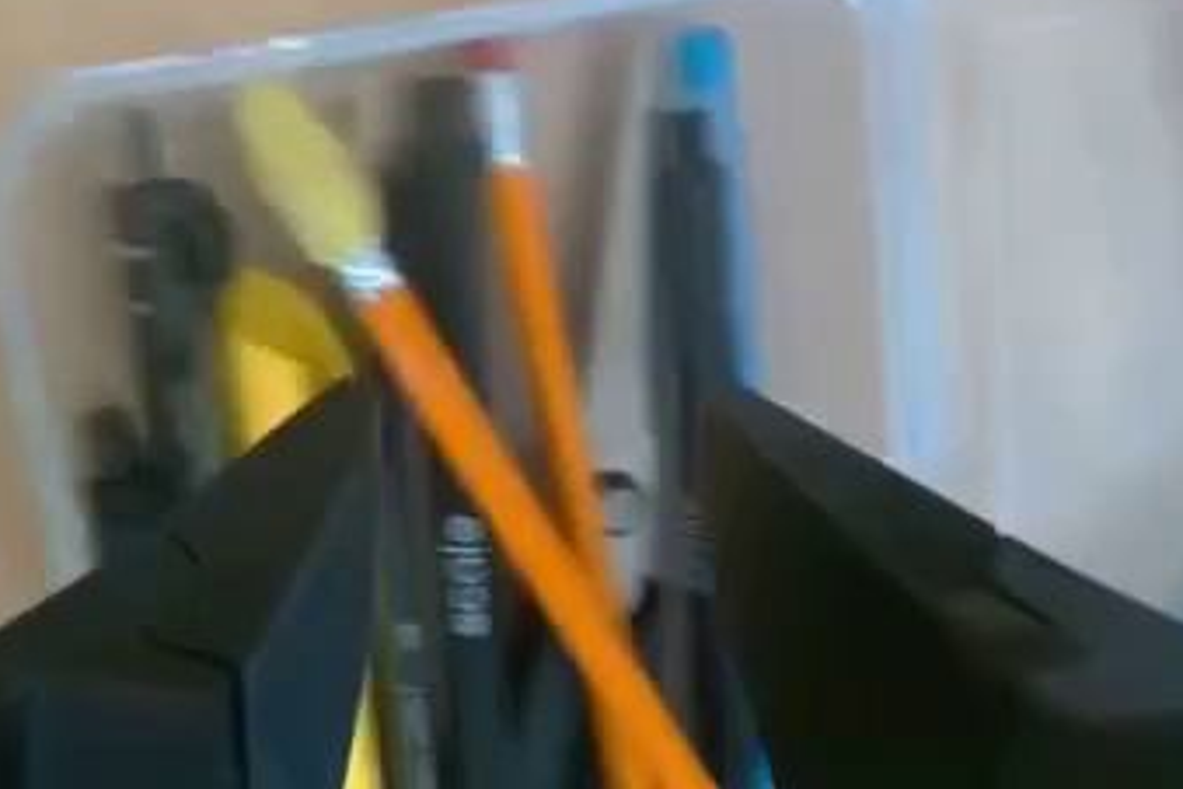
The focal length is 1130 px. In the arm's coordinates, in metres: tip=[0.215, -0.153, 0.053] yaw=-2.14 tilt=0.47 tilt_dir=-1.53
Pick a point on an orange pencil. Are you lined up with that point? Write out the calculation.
Orange pencil: at (535, 291)
Where the gripper would land: (352, 340)
Error right in the image ≈ 0.023 m
Error up in the image ≈ 0.007 m
Image right, in the arm's axes = (cos(yaw), sin(yaw)) = (cos(-2.14), sin(-2.14)) = (-0.539, -0.842)
Image up, in the arm's axes = (-sin(yaw), cos(yaw)) = (0.842, -0.539)
Move = error right · image right + error up · image up = 0.023 · (-0.539, -0.842) + 0.007 · (0.842, -0.539) = (-0.007, -0.023) m
Target = tip + move = (0.215, -0.153) + (-0.007, -0.023) = (0.208, -0.176) m
Length of the move = √((-0.007)² + (-0.023)²) = 0.024 m
Lined up (within 0.02 m)? 0.024 ≥ 0.02, so no
